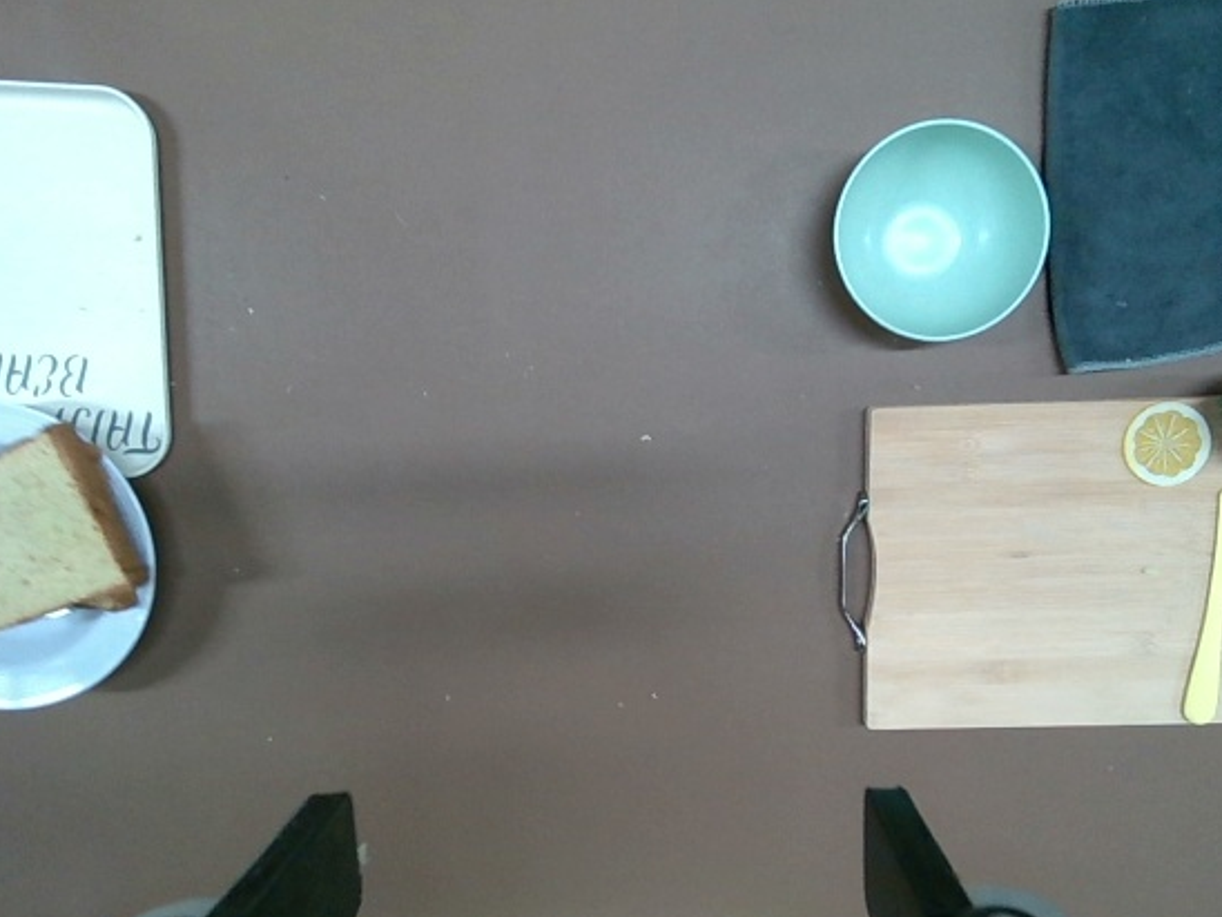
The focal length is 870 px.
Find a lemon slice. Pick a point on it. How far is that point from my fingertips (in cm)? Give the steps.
Where the fingertips would meet: at (612, 804), depth ≈ 16.4 cm
Lemon slice: at (1167, 440), depth ≈ 59.1 cm
Ahead = object depth - fingertip depth = 59.1 - 16.4 = 42.7 cm
Right of the fingertips ≈ 35.4 cm
Down from the fingertips ≈ -9.4 cm
Total distance = √(ahead² + right² + down²) = √(42.7² + 35.4² + (-9.4)²) = 56.3 cm
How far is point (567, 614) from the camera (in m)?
0.635
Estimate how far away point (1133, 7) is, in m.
0.552
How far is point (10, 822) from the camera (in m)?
0.674
